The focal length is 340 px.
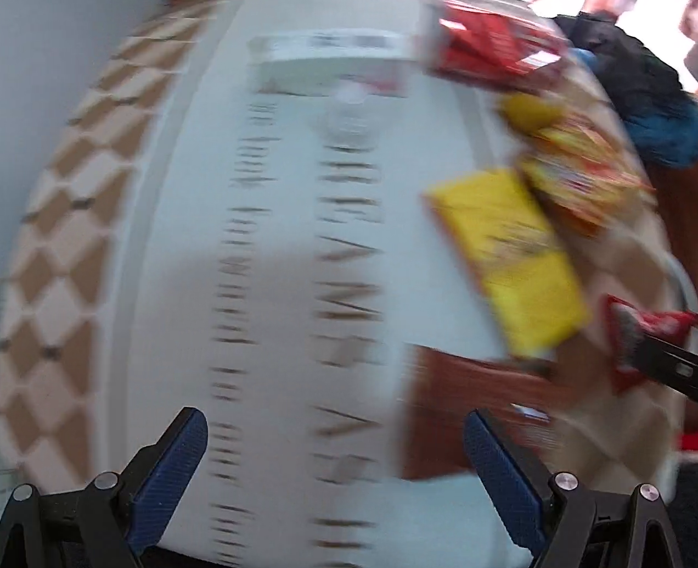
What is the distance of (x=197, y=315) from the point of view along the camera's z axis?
0.519 ft

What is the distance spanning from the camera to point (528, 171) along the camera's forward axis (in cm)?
17.7

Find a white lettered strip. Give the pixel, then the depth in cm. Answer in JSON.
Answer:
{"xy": [287, 271], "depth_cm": 16.4}

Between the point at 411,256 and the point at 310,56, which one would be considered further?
the point at 310,56

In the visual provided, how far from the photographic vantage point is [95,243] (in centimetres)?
17.5

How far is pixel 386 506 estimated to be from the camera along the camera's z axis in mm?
129

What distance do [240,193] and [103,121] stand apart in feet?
0.60

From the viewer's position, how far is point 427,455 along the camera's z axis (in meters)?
0.13

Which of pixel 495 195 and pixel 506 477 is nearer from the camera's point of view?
pixel 506 477

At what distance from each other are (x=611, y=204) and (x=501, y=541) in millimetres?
205

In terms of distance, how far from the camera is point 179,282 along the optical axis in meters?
0.16

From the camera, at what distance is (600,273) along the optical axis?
6.40 inches

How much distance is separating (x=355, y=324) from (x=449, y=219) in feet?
0.24

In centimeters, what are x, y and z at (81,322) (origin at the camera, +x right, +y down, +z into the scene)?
(-16.3, 2.0, 15.8)

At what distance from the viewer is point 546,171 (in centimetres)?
17.4

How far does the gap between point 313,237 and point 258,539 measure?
0.506ft

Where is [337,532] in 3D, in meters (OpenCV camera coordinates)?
(-0.004, 0.114, 0.125)

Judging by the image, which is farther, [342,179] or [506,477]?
[342,179]
